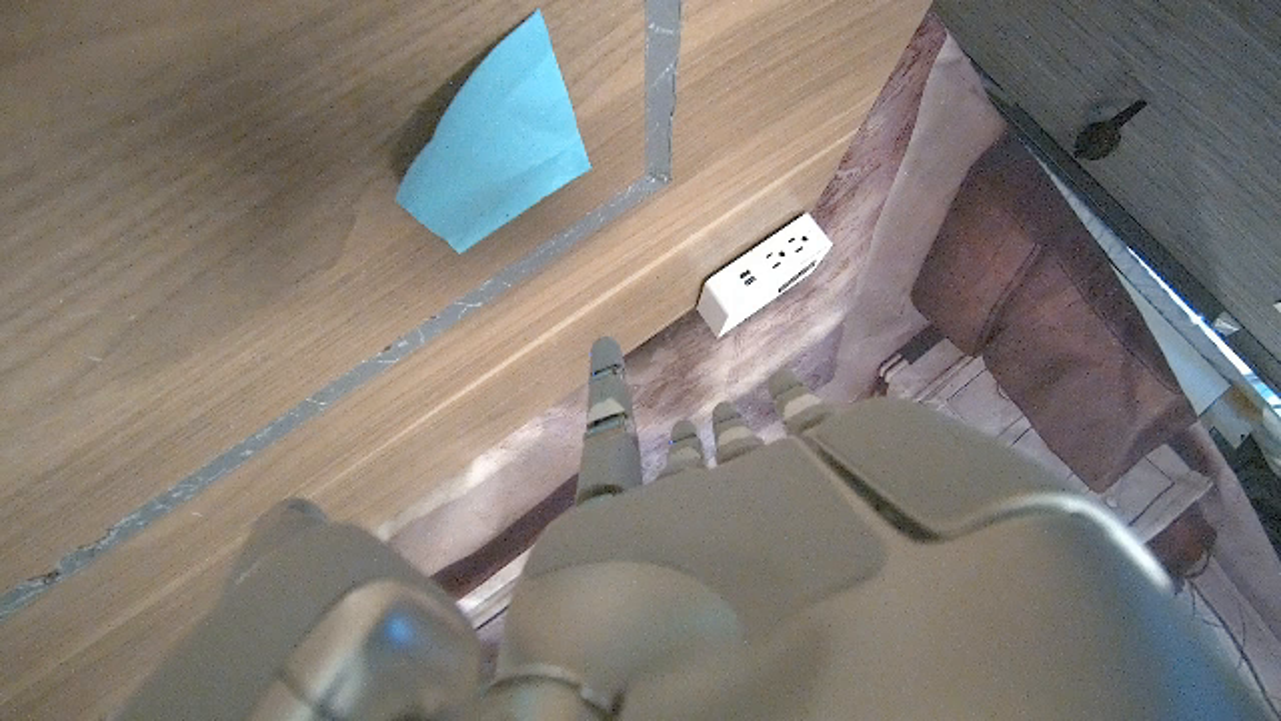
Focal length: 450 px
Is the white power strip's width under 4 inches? yes
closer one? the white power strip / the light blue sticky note The light blue sticky note, it seems.
